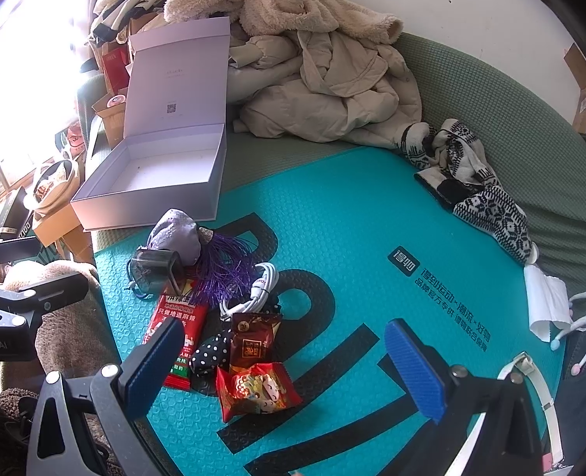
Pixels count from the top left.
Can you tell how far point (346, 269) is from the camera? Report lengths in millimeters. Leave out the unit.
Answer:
274
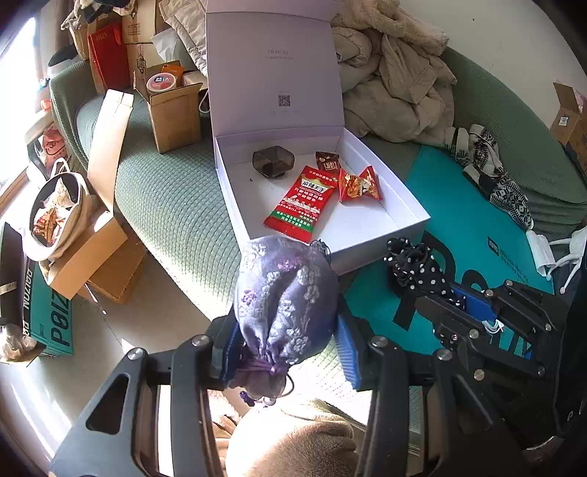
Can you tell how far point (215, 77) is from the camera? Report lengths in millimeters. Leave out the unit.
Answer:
255
